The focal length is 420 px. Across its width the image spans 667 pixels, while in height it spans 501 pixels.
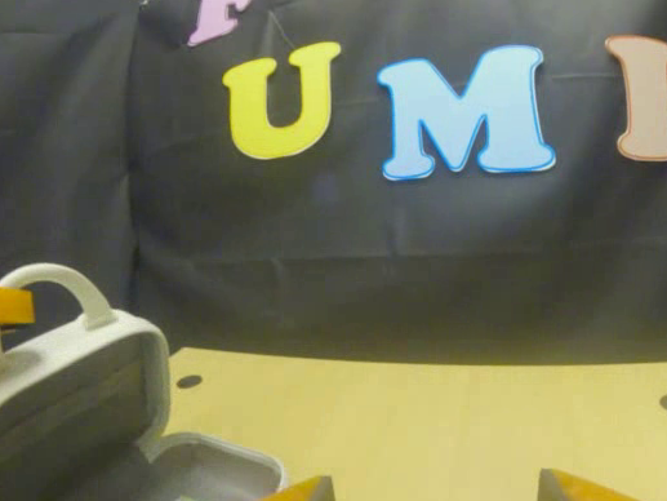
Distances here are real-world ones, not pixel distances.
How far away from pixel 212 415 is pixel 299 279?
416 millimetres

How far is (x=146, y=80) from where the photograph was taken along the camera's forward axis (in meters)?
1.101

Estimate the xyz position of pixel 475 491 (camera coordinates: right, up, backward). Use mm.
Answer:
(140, -292, -351)

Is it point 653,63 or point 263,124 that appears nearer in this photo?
point 653,63

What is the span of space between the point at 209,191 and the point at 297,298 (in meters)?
0.387

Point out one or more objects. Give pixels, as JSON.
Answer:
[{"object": "lid", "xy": [54, 416]}]

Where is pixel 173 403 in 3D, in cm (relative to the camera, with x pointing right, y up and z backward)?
(-30.1, -29.0, -65.1)

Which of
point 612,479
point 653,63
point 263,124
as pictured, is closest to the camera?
point 612,479

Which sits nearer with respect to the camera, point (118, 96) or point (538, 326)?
point (538, 326)

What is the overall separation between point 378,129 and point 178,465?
752 mm

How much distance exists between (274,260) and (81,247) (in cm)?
57.6

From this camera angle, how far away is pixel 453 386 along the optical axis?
0.580m

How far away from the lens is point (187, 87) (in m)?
1.030

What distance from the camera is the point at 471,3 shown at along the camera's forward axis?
693 millimetres

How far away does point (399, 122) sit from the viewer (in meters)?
0.794

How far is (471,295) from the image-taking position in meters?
0.768

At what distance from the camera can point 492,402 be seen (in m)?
0.517

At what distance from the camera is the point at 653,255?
599mm
